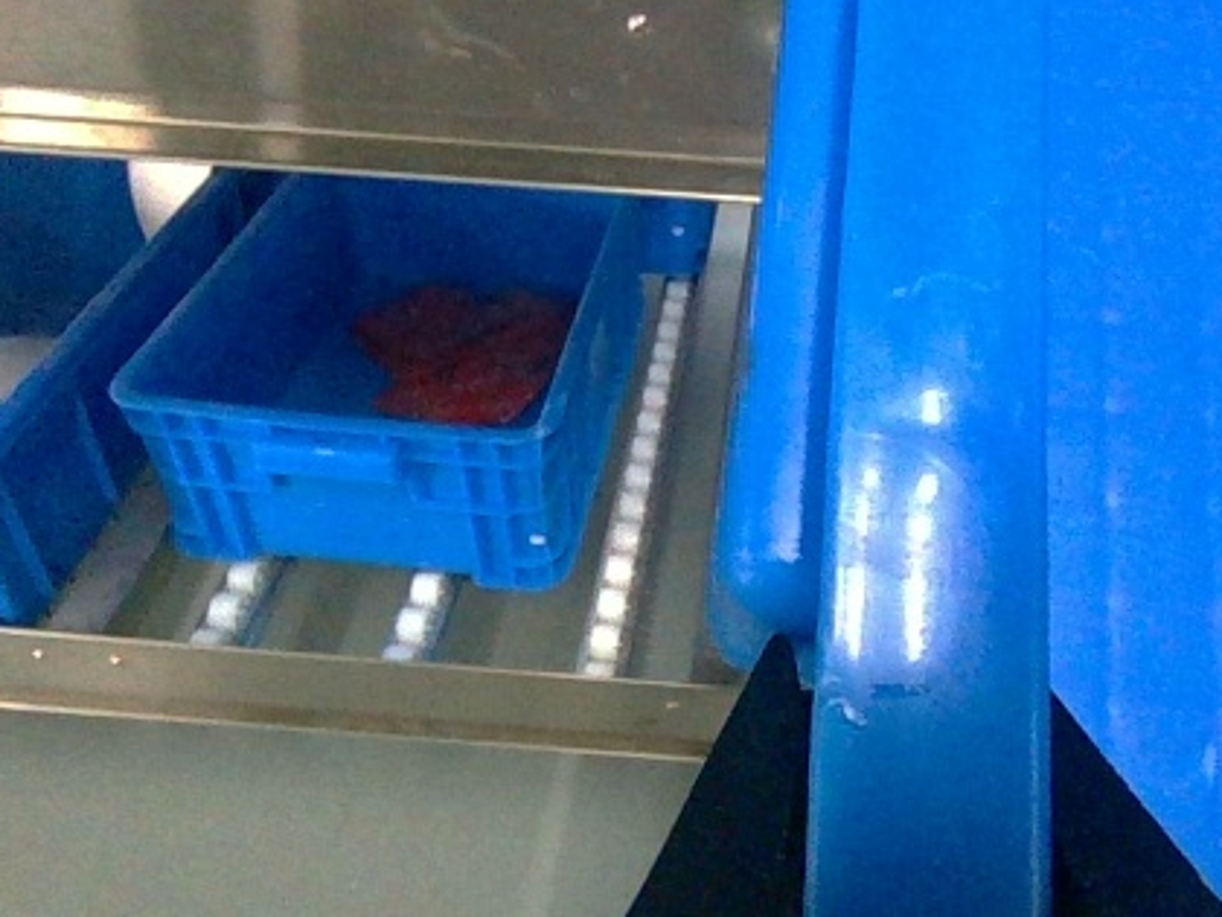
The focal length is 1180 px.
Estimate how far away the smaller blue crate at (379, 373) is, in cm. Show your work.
Physical size ≈ 34.5 cm
Edge pixels: (144, 349), (619, 399)
Size in pixels = √((619 - 144)² + (399 - 349)²) = 478 px
Distance = focal length · physical size / size in pixels = 1180 · 34.5 / 478 = 85.2 cm
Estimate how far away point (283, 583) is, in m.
0.890
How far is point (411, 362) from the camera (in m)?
0.978
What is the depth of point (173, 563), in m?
0.878
